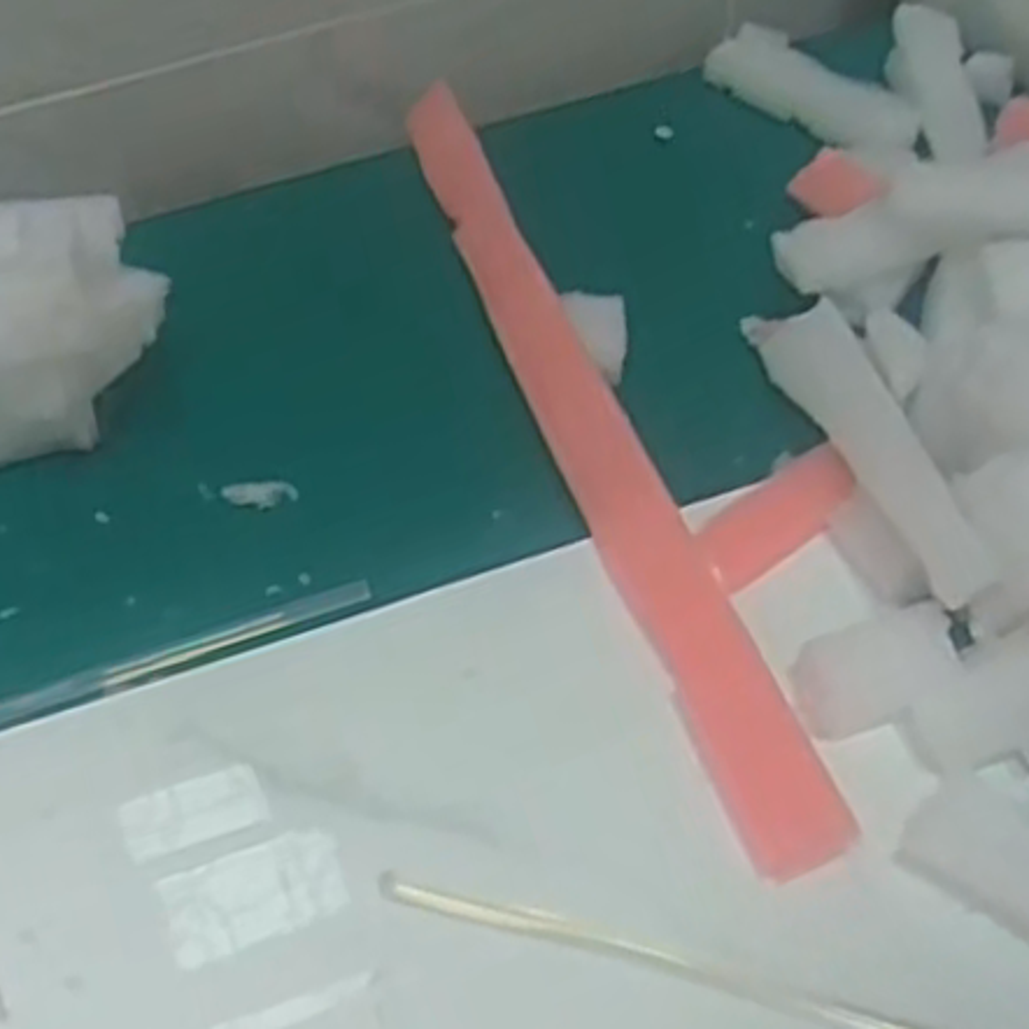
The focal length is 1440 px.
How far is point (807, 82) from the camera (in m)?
0.682
